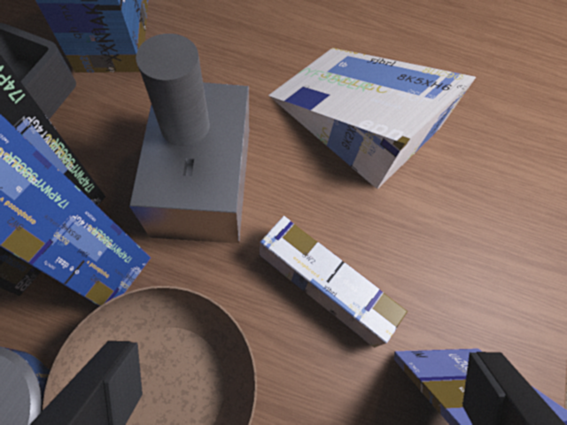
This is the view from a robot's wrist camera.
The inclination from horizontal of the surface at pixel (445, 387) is 63 deg.
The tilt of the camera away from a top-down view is 24 deg.
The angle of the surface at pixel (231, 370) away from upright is 53 deg.
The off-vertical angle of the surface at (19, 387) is 90 deg.
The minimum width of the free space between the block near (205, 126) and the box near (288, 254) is 19mm.
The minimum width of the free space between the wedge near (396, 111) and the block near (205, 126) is 41mm.
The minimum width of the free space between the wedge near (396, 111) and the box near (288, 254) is 84mm.
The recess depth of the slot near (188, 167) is 9mm.
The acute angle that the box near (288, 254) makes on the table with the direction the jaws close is 37 deg.
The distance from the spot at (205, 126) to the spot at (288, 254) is 107mm.
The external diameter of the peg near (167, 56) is 35mm.
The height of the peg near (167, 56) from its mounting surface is 67mm.
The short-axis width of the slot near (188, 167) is 6mm.
